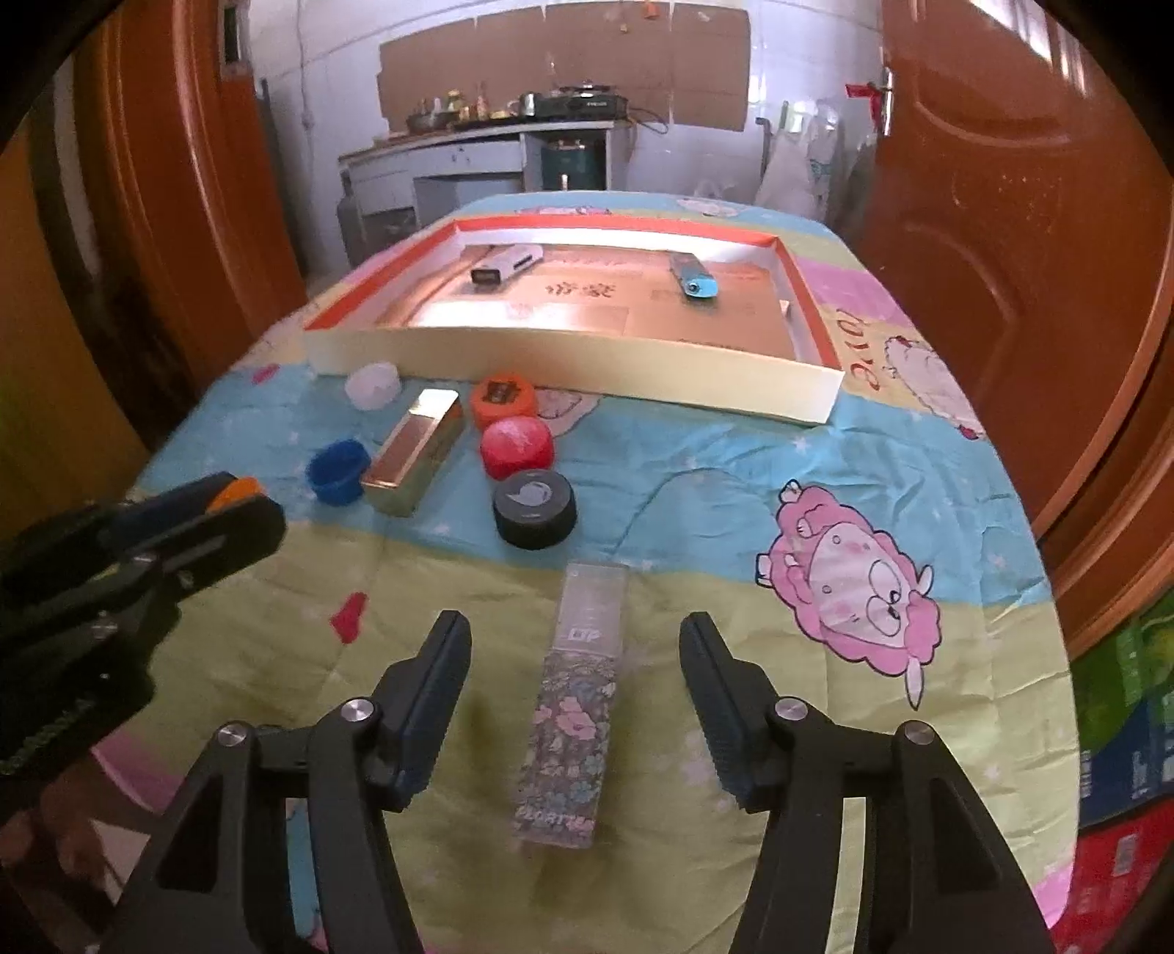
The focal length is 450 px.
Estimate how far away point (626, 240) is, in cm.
34.9
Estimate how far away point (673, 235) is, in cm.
33.6
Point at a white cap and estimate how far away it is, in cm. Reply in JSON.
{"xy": [373, 385], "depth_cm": 21.7}
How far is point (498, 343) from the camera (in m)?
0.204
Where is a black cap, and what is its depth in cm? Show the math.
Pixel: (536, 514)
Edge pixels: (494, 515), (574, 503)
Size in the image = √((574 - 494)² + (515 - 503)²) = 81 px
Actual size ≈ 2.8 cm
Distance = focal length · actual size / size in the image = 450 · 2.8 / 81 = 15.6 cm
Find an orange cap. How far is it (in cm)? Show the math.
Pixel: (503, 395)
Edge pixels: (471, 407), (534, 389)
Size in the image = √((534 - 471)² + (407 - 389)²) = 66 px
Actual size ≈ 3.0 cm
Distance = focal length · actual size / size in the image = 450 · 3.0 / 66 = 20.5 cm
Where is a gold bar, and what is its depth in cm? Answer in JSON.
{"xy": [409, 459], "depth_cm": 16.9}
